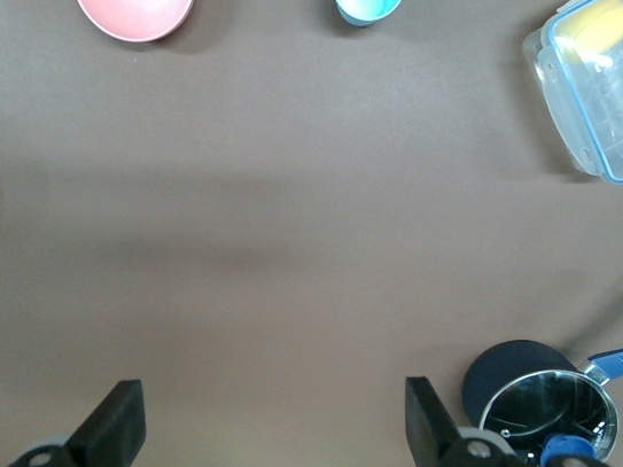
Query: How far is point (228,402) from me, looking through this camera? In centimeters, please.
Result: approximately 64.9 cm
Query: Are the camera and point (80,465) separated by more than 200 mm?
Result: nope
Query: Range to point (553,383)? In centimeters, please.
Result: approximately 54.0 cm
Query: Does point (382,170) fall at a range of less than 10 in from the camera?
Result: nope
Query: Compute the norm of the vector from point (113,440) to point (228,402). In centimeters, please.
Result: approximately 55.8 cm
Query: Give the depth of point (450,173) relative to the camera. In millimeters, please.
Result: approximately 566 mm
